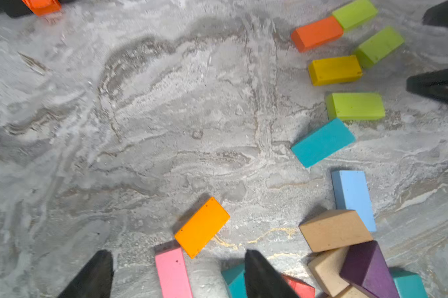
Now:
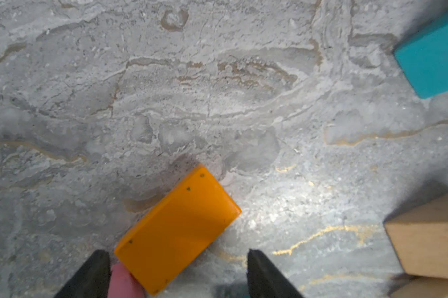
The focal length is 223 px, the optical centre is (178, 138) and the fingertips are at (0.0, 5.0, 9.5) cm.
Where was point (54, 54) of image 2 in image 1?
[146, 148]
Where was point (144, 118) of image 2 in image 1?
[184, 176]
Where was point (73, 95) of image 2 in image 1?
[153, 166]
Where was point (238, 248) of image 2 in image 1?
[231, 240]
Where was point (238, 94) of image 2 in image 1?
[226, 166]
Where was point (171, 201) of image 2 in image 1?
[199, 212]
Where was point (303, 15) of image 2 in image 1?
[251, 133]
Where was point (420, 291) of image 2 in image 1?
[318, 259]
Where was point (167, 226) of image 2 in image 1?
[198, 223]
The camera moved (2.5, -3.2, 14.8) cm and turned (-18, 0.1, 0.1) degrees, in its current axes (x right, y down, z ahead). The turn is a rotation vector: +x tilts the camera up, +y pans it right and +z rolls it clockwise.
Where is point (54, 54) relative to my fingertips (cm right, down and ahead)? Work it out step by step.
Same point in image 1: (146, 148)
Lens distortion: small
With the camera's turn undone = (146, 148) rotated by (18, -0.1, -0.1) degrees = (144, 76)
Disparity in x = 144 − 54 = 90 px
Pixels from centre = 144 − 178 = -34 px
Depth = (focal length × move right − pixels from centre × move ahead) ÷ disparity = (223 × 2.5 − (-34) × 14.8) ÷ 90 = (557.5 − (-503.2)) ÷ 90 = 1060.7 ÷ 90 = 11.8 cm
Right of the camera ≈ -6.6 cm
Down from the camera ≈ -4.2 cm
From the fingertips = (right, down, depth) − fingertips = (-6.6, -4.2, 11.8) − (0.0, 5.0, 9.5) = (-6.6, -9.2, 2.3) cm
Between the fingers? no
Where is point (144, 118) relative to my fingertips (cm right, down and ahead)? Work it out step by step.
Same point in image 1: (184, 176)
Lens distortion: small
With the camera's turn undone = (184, 176) rotated by (18, -0.1, -0.1) degrees = (184, 105)
Disparity in x = 184 − 144 = 40 px
Pixels from centre = 184 − 178 = 6 px
Depth = (focal length × move right − pixels from centre × move ahead) ÷ disparity = (223 × 2.5 − 6 × 14.8) ÷ 40 = (557.5 − 88.8) ÷ 40 = 468.7 ÷ 40 = 11.7 cm
Right of the camera = (x − centre x) × depth ÷ focal length = (144 − 178) × 11.7 ÷ 223 = -1.8 cm
Down from the camera = (y − centre y) × depth ÷ focal length = (118 − 138) × 11.7 ÷ 223 = -1.0 cm
From the fingertips = (right, down, depth) − fingertips = (-1.8, -1.0, 11.7) − (0.0, 5.0, 9.5) = (-1.8, -6.0, 2.2) cm
Between the fingers? no
